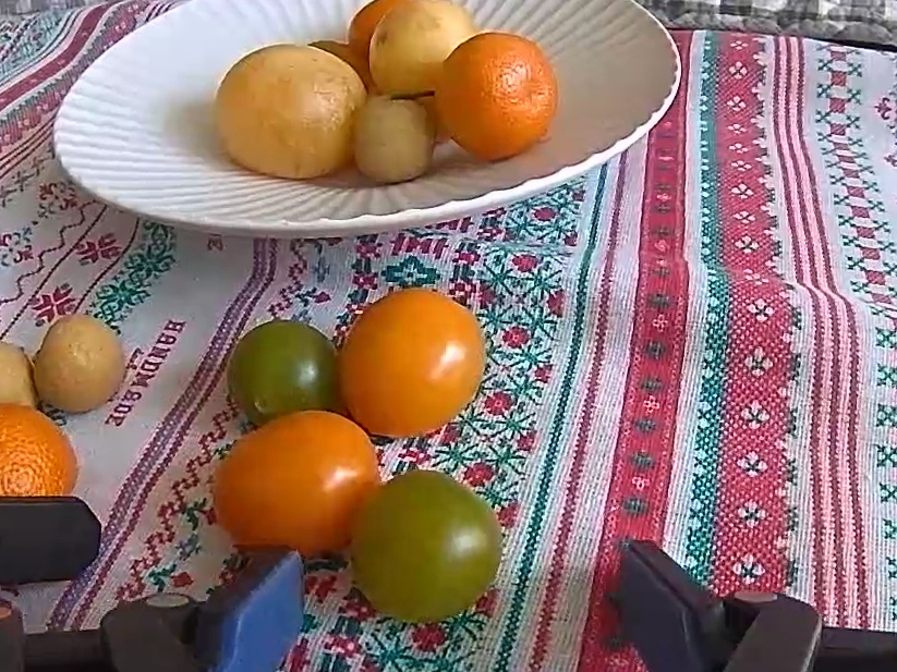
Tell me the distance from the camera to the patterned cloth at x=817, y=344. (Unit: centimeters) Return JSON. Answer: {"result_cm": 19.4}
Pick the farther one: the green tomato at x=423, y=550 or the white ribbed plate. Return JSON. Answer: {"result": "white ribbed plate"}
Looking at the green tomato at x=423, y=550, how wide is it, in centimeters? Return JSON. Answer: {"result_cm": 2.9}
